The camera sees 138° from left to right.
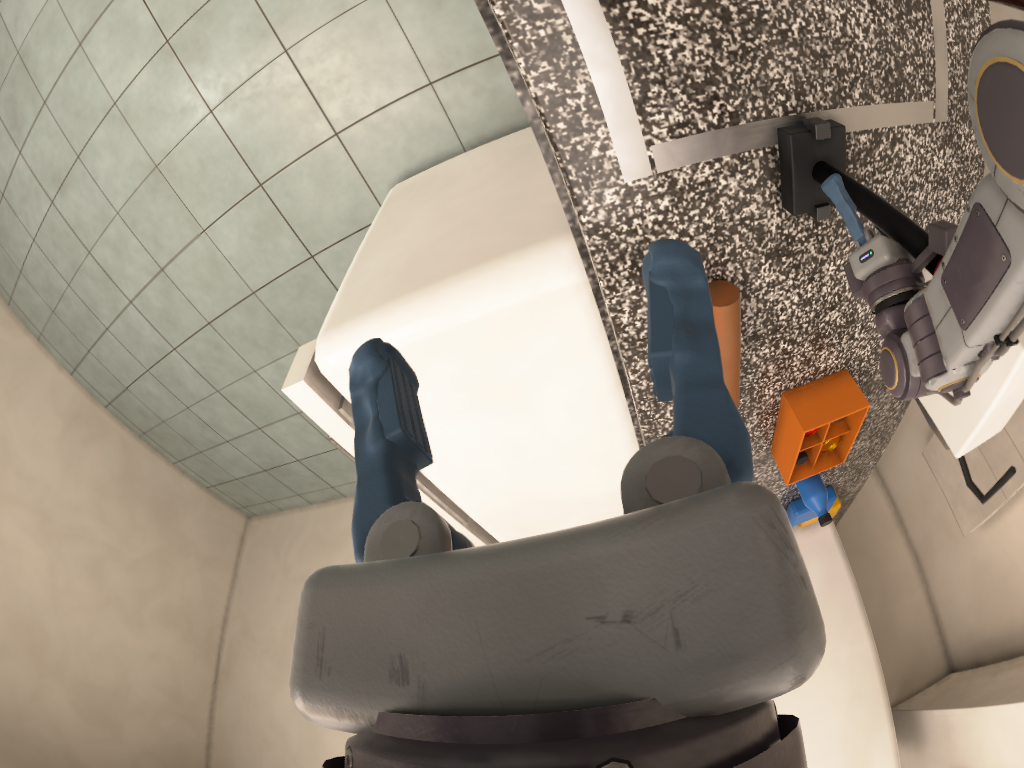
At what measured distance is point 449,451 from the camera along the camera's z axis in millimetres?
857

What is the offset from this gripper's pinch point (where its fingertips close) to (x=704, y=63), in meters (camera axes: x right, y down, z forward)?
(0.196, -0.310, 0.196)

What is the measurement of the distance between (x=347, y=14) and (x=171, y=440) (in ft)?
8.762

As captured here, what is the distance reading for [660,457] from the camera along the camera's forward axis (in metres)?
0.067

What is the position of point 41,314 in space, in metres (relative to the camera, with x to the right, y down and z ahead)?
(-2.731, -0.403, 1.339)

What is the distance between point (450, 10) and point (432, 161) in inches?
19.51

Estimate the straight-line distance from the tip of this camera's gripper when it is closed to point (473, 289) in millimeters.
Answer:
502

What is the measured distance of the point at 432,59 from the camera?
969 mm

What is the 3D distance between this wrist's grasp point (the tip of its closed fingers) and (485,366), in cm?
57.1

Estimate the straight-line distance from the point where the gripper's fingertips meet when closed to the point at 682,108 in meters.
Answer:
0.400

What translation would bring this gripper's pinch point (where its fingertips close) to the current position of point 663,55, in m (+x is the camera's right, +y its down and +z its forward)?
(0.149, -0.308, 0.195)

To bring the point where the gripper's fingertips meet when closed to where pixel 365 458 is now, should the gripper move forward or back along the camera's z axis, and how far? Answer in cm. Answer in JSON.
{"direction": "back", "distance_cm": 2.6}

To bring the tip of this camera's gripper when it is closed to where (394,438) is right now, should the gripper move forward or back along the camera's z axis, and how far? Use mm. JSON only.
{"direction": "back", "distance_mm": 24}

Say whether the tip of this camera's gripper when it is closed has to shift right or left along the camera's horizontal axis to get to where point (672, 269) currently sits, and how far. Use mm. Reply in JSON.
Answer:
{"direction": "right", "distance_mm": 37}

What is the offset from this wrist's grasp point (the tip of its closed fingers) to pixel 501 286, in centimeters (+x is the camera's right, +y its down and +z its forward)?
(-1.7, -12.0, 47.5)

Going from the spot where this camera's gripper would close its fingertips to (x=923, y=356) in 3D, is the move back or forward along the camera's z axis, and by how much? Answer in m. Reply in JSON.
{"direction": "forward", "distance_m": 0.086}

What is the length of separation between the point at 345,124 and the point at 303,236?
45.0cm

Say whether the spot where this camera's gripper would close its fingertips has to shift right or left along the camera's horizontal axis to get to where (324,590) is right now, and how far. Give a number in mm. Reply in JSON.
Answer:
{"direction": "left", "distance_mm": 30}

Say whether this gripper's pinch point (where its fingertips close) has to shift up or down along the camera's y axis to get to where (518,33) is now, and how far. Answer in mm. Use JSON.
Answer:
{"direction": "up", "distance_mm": 309}

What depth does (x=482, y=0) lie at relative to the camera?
302 millimetres
